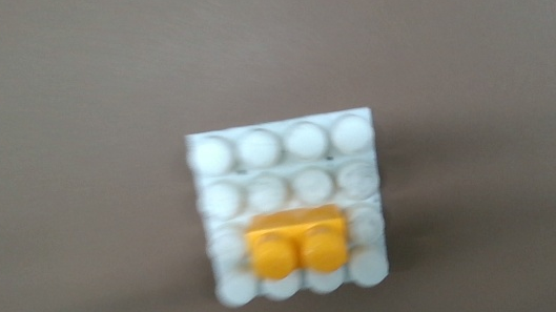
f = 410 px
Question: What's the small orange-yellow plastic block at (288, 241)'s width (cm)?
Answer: 3.8 centimeters

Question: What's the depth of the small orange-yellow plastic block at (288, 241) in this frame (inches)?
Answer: 10.0 inches

